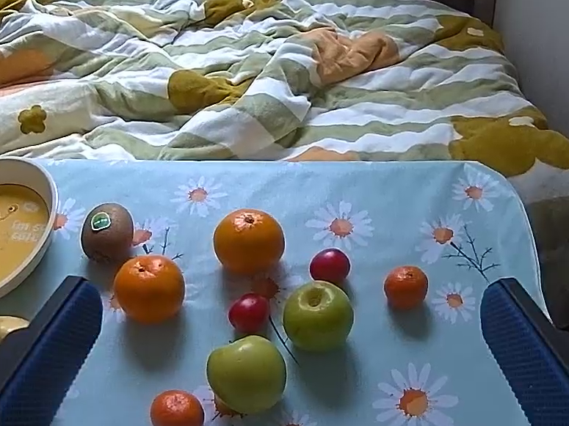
[INFO] deeper of the red cherry tomato seen at (330,265) and the tiny orange fruit seen at (175,413): The red cherry tomato
[INFO] the partly hidden orange fruit seen at (248,238) - width: 58mm
